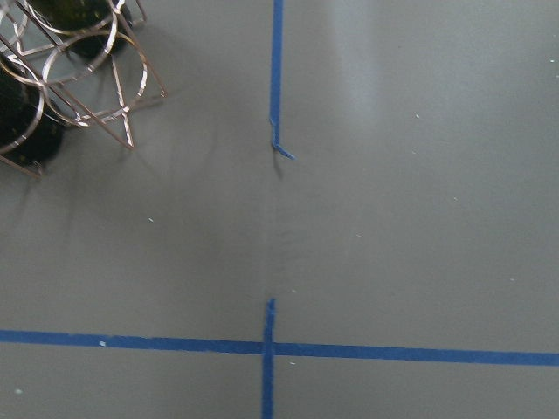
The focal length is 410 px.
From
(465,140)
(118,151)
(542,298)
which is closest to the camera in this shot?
(542,298)

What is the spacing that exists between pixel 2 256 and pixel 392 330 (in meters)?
0.379

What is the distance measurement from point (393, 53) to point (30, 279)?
424mm

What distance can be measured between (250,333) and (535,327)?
0.242m

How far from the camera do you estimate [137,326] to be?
370 millimetres

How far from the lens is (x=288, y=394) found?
34.5cm

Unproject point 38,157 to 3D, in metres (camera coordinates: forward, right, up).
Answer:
(0.411, -0.245, 0.055)

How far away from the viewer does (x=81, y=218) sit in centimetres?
39.9

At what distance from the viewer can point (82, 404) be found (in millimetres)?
359

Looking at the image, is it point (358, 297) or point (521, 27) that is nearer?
point (358, 297)

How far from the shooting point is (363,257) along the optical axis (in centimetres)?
36.6

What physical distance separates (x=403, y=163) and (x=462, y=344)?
16.7cm

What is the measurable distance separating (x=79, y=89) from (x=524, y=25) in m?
0.468

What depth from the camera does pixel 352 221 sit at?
1.227 feet

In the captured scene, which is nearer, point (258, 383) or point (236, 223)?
point (258, 383)

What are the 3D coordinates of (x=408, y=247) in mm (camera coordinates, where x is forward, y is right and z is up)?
(364, 116, -33)

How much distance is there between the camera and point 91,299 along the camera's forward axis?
1.247 ft

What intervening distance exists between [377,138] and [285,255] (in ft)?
0.472

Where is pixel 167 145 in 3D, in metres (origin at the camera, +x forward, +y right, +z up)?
(0.410, -0.113, 0.067)

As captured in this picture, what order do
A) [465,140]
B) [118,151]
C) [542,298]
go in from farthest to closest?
[118,151] → [465,140] → [542,298]

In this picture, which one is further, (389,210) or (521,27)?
(521,27)

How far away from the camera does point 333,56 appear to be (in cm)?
41.9

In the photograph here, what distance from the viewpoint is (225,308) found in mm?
366
